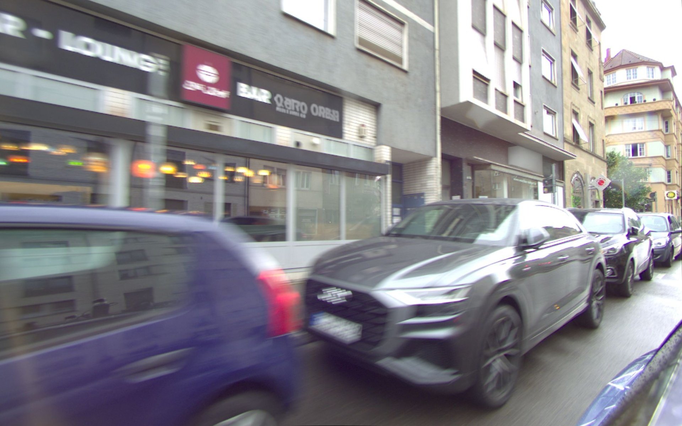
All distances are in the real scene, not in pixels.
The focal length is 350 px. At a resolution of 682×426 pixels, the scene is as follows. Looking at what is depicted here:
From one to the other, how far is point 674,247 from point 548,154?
8.55 meters

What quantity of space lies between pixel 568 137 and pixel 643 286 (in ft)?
47.3

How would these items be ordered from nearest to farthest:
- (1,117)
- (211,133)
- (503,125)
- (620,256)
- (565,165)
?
(1,117), (211,133), (620,256), (503,125), (565,165)

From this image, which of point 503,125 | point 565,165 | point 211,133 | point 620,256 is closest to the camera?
point 211,133

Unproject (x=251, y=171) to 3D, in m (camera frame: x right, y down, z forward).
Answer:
(-1.65, -0.69, 6.88)

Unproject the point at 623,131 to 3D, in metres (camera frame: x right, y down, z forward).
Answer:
(36.92, -9.53, 45.27)

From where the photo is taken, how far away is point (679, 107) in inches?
2004

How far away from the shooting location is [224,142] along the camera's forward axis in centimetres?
620

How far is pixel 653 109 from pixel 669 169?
7563mm

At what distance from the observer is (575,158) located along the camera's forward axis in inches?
796

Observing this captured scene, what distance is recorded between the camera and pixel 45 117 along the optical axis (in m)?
4.59

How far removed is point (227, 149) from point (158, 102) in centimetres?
280

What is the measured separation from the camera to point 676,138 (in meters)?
45.1

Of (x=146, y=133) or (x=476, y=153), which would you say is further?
(x=476, y=153)

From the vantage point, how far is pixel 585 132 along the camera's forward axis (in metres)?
20.8

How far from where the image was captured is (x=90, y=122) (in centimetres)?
491

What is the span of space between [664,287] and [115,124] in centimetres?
1059

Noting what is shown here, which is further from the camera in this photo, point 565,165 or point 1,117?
point 565,165

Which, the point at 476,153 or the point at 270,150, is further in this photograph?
the point at 476,153

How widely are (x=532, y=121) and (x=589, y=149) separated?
12119 millimetres

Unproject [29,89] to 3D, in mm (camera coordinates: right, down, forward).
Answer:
(-4264, -1599, 4900)

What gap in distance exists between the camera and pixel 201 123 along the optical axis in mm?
6445

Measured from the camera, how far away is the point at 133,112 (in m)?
5.69
